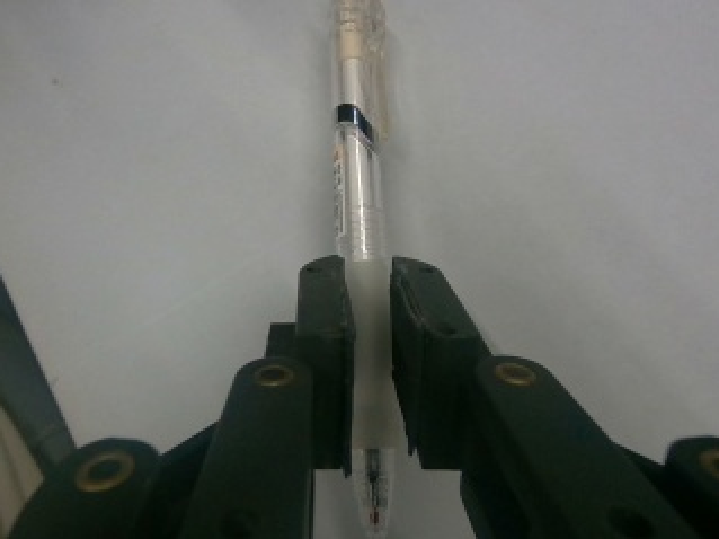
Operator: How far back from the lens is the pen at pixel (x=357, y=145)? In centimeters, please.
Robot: ~9.8 centimetres.
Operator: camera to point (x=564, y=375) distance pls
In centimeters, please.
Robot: ~11.9 centimetres.
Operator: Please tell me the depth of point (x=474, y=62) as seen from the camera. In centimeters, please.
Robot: ~14.7 centimetres.
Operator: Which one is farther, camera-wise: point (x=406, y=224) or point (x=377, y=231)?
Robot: Point (x=406, y=224).
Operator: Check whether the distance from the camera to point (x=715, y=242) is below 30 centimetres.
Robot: Yes.
